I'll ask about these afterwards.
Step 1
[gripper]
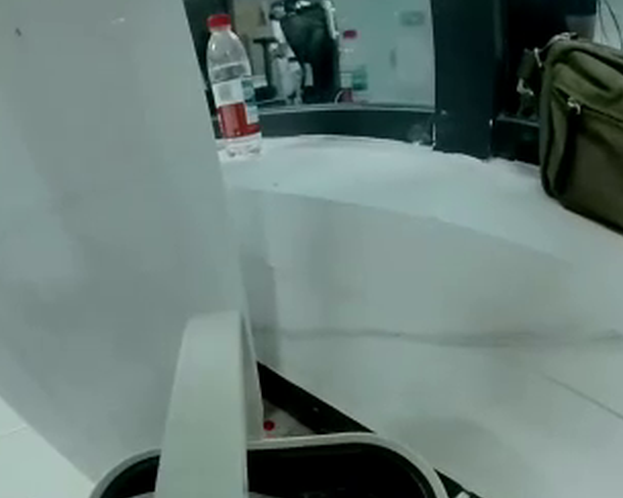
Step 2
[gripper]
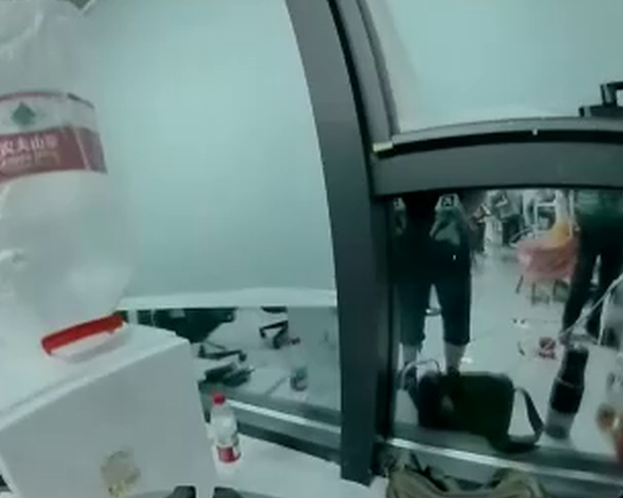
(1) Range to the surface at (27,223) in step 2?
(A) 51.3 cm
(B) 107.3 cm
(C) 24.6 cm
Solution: C
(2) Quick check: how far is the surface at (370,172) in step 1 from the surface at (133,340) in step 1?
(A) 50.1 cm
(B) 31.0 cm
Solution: B
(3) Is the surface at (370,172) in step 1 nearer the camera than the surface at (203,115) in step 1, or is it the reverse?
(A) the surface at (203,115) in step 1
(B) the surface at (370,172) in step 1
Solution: A
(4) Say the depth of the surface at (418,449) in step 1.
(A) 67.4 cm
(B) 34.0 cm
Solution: B
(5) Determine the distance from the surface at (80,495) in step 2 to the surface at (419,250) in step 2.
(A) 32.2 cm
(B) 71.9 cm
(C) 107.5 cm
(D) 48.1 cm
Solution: B
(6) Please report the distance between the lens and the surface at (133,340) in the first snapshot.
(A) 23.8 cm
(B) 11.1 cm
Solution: A
